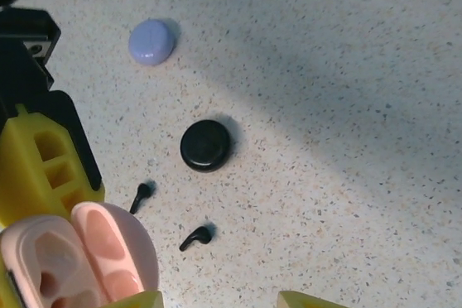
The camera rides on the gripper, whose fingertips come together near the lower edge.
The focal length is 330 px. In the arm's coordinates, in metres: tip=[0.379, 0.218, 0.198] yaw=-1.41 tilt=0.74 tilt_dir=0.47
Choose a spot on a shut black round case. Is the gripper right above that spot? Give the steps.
Shut black round case: pixel (206, 146)
Going straight down, the gripper lands at: (279, 279)
Offset right in the image ≈ -0.055 m
Offset up in the image ≈ 0.114 m
Image right, in the arm's axes = (cos(yaw), sin(yaw)) = (cos(-1.41), sin(-1.41)) = (0.160, -0.987)
Image up, in the arm's axes = (-sin(yaw), cos(yaw)) = (0.987, 0.160)
Move = offset right × image right + offset up × image up = -0.055 × (0.160, -0.987) + 0.114 × (0.987, 0.160) = (0.104, 0.073) m
Goal = tip + move = (0.379, 0.218) + (0.104, 0.073) = (0.483, 0.291) m
Distance to move = √(0.104² + 0.073²) = 0.127 m
Lined up (within 0.02 m)? 0.127 ≥ 0.02, so no
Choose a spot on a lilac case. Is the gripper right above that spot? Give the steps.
Lilac case: pixel (153, 40)
Going straight down, the gripper lands at: (279, 279)
Offset right in the image ≈ -0.111 m
Offset up in the image ≈ 0.235 m
Image right, in the arm's axes = (cos(yaw), sin(yaw)) = (cos(-1.41), sin(-1.41)) = (0.160, -0.987)
Image up, in the arm's axes = (-sin(yaw), cos(yaw)) = (0.987, 0.160)
Move = offset right × image right + offset up × image up = -0.111 × (0.160, -0.987) + 0.235 × (0.987, 0.160) = (0.214, 0.147) m
Goal = tip + move = (0.379, 0.218) + (0.214, 0.147) = (0.593, 0.365) m
Distance to move = √(0.214² + 0.147²) = 0.260 m
Lined up (within 0.02 m)? 0.260 ≥ 0.02, so no
